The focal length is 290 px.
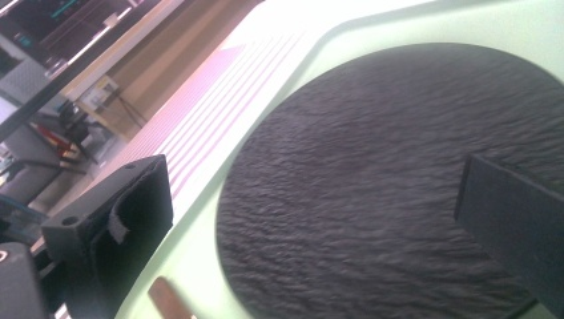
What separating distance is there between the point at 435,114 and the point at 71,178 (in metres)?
3.741

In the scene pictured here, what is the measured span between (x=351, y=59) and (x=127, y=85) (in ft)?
5.024

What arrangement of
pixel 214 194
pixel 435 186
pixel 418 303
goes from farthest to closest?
pixel 214 194, pixel 435 186, pixel 418 303

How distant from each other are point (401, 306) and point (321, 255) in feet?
0.167

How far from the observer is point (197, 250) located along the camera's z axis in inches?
9.17

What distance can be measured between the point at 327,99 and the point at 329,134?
4.3cm

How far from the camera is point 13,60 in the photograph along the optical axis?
12.243 feet

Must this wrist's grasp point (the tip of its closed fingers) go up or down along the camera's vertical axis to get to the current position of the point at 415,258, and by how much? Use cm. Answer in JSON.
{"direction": "down", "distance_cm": 4.7}

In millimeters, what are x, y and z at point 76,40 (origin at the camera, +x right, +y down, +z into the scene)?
(-1169, -679, 1631)

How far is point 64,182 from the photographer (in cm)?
307.0

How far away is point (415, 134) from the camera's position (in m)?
0.188

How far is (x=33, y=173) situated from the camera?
8.766 feet

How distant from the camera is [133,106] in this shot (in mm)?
1536

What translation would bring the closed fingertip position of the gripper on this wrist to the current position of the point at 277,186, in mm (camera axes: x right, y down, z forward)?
(-13, 20, 118)

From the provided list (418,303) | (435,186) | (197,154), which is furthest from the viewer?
(197,154)

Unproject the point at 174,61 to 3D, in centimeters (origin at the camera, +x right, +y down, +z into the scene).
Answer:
(-61.5, -56.4, 165.8)

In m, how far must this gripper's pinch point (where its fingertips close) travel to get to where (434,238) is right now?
0.083

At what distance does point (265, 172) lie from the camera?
0.247m

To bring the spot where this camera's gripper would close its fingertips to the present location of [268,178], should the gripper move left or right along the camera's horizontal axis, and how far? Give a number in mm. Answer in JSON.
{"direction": "left", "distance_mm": 21}

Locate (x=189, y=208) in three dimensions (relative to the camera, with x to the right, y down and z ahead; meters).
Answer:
(-0.083, 0.044, 0.260)

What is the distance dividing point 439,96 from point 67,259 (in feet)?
0.691

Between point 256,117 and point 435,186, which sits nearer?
point 435,186

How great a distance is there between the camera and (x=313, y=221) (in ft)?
0.622

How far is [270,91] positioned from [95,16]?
6.081 feet

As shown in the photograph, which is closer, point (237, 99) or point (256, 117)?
point (256, 117)

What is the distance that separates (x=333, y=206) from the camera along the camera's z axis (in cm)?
18.8
